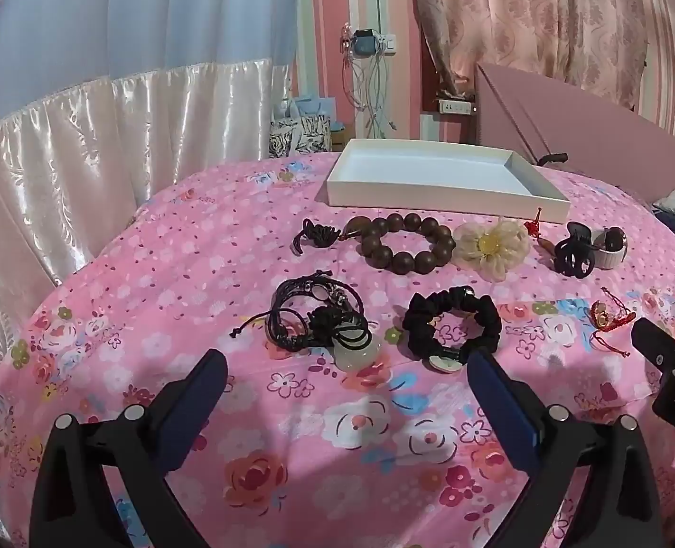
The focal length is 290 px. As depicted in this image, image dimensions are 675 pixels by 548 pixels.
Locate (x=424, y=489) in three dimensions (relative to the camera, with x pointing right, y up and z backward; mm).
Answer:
(42, -108, -113)

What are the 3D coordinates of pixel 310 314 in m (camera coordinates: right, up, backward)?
(-0.018, -0.027, -0.193)

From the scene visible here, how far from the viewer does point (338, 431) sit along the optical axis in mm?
145

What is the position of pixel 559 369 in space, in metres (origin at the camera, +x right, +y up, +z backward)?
(0.153, -0.067, -0.152)

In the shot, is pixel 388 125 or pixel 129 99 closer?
pixel 129 99

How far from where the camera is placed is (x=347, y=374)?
17.9 centimetres

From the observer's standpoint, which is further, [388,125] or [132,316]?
[388,125]

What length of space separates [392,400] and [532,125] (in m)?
1.36

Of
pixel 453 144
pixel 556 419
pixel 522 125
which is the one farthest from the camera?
pixel 522 125

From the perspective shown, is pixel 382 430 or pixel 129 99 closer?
pixel 382 430

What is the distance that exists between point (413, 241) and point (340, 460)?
224 mm

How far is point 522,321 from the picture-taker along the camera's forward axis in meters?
0.19

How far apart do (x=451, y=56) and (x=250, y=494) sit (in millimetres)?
1449

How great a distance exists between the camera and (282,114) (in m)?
0.95

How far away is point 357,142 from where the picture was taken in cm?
52.9

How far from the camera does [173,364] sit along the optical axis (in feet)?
0.60

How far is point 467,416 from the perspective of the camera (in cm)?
14.1

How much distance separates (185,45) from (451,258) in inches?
24.48

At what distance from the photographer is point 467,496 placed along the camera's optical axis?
105 millimetres

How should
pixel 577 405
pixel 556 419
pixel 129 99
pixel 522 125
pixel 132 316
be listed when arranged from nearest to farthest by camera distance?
pixel 556 419 < pixel 577 405 < pixel 132 316 < pixel 129 99 < pixel 522 125

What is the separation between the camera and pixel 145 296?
242mm

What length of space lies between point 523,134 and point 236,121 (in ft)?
3.77

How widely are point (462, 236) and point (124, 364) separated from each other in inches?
12.39
